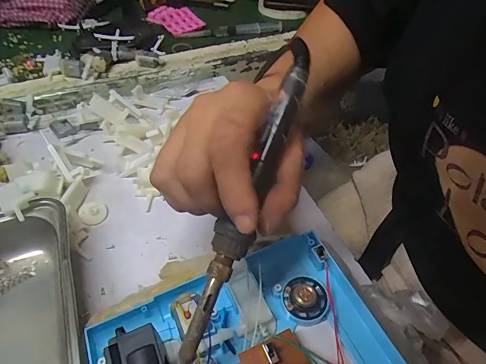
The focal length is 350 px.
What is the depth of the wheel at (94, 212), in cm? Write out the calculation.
Endpoints: (78, 214), (108, 214)
Physical size ≈ 2.7 cm
Apparent size = 108 - 78 = 30 px
Depth = focal length * physical size / apparent size = 350 * 2.7 / 30 = 31.5 cm
